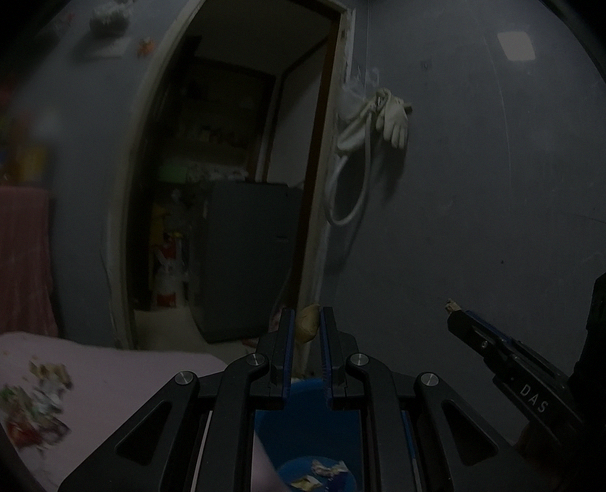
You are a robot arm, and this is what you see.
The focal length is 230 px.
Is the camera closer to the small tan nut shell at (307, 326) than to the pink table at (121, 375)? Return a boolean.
True
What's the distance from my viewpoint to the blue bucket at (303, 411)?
Roughly 0.395 m
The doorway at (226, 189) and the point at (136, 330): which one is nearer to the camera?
The point at (136, 330)
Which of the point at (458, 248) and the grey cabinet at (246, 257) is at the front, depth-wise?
The point at (458, 248)
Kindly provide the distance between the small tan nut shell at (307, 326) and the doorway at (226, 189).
Roughly 1.011 m
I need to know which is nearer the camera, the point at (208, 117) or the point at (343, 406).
The point at (343, 406)
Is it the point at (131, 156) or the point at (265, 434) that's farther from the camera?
The point at (131, 156)
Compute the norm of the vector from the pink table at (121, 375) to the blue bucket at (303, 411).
Roughly 0.346 m
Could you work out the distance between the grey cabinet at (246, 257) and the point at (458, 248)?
Roughly 0.926 m
